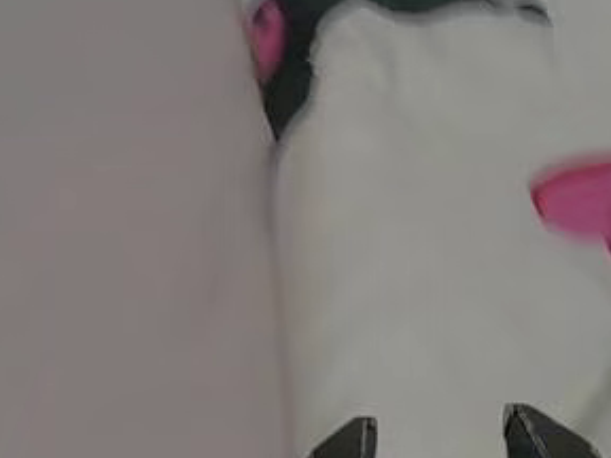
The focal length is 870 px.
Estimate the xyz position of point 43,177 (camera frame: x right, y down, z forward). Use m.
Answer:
(-0.126, -0.024, 0.424)

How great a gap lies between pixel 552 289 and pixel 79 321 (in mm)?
194

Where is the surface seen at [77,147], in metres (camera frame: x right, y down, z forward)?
(-0.112, -0.039, 0.435)

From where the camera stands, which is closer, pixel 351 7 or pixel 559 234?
pixel 559 234

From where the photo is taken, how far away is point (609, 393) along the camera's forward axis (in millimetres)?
248

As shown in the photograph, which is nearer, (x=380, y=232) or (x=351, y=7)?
(x=380, y=232)

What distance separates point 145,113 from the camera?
0.448m

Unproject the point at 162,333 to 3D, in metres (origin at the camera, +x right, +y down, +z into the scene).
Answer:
(-0.059, 0.044, 0.357)

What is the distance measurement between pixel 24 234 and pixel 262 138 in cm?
12.0

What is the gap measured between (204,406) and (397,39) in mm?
187

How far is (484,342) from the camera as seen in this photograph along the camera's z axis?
0.277 meters

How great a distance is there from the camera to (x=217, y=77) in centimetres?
46.1

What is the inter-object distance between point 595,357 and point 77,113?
0.965 feet

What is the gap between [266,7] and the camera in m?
0.446

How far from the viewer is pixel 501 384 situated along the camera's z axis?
0.260 metres

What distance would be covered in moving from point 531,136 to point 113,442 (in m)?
0.206

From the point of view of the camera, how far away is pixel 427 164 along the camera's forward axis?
13.54 inches

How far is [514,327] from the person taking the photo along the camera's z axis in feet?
0.925

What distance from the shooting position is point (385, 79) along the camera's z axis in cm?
38.2

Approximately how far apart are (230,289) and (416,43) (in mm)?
140

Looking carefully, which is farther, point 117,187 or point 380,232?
point 117,187
